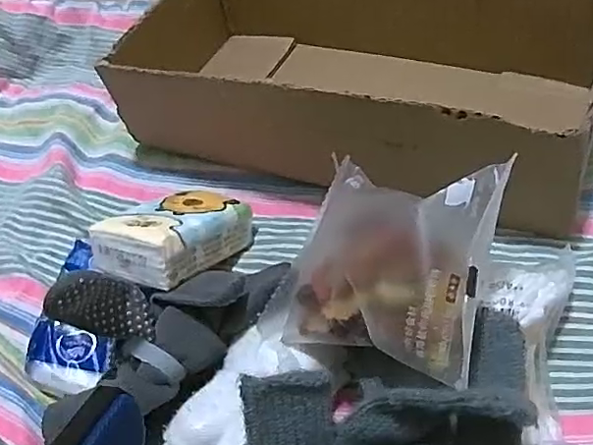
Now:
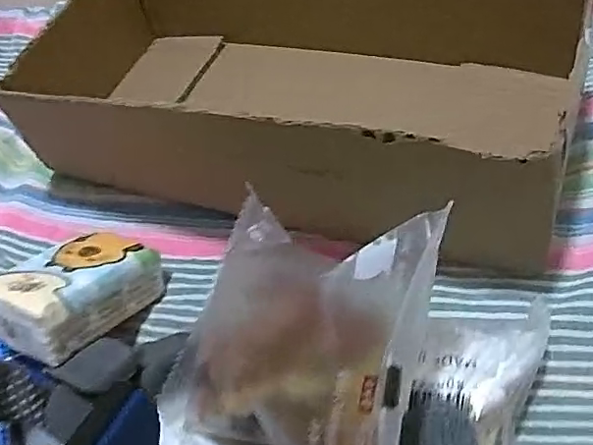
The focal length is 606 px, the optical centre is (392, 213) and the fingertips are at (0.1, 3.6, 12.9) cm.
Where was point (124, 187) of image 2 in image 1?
[209, 157]
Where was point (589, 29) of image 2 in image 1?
out of view
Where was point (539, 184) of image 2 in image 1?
[571, 159]
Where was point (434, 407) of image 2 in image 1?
[490, 317]
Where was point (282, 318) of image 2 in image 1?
[384, 236]
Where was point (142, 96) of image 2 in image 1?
[242, 75]
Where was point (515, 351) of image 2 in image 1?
[552, 281]
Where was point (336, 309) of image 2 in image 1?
[428, 227]
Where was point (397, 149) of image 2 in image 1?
[465, 125]
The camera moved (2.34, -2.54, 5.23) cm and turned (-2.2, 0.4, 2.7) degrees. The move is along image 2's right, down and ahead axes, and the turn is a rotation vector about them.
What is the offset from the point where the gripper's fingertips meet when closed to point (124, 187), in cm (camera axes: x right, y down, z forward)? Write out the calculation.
In image 1: (209, 157)
Lens distortion: too large to triangulate
Depth: about 26.4 cm
Right of the camera: about -12.6 cm
Down from the camera: about -1.2 cm
Offset = (right, down, depth) - fingertips = (-12.6, -1.2, 26.4) - (0.1, 3.6, 12.9) = (-12.7, -4.8, 13.5) cm
Between the fingers? no
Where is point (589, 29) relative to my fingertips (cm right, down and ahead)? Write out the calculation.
In image 1: out of view, so can't triangulate
Depth: about 19.8 cm
Right of the camera: about 6.9 cm
Down from the camera: about -6.5 cm
Offset = (right, down, depth) - fingertips = (6.9, -6.5, 19.8) - (0.1, 3.6, 12.9) = (6.8, -10.1, 6.9) cm
Between the fingers? no
